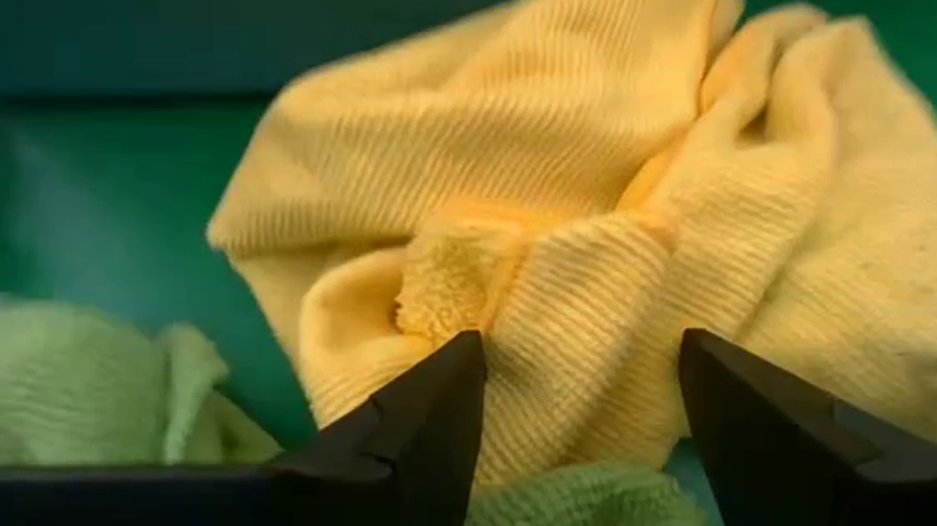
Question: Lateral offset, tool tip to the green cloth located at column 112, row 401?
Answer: left by 0.084 metres

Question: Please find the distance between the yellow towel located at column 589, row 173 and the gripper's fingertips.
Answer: approximately 0.040 metres

